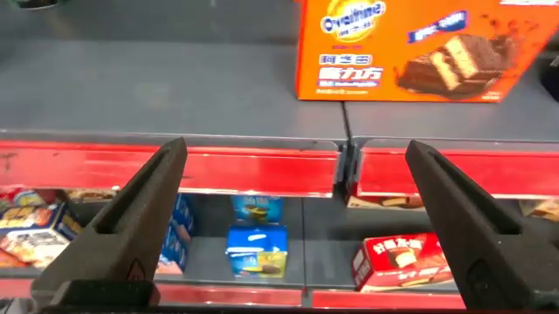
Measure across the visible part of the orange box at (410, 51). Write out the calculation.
True size ≈ 17.3 cm
Edge pixels: (299, 51), (539, 51)
Size in the image = 539 − 299 = 240 px
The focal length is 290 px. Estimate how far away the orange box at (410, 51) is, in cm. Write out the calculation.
Depth = focal length × true size ÷ size in the image = 290 × 17.3 ÷ 240 = 20.9 cm
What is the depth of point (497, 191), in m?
0.227
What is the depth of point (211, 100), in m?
0.250
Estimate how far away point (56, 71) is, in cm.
27.8
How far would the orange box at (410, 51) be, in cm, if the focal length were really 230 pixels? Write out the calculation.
Depth = focal length × true size ÷ size in the image = 230 × 17.3 ÷ 240 = 16.6 cm
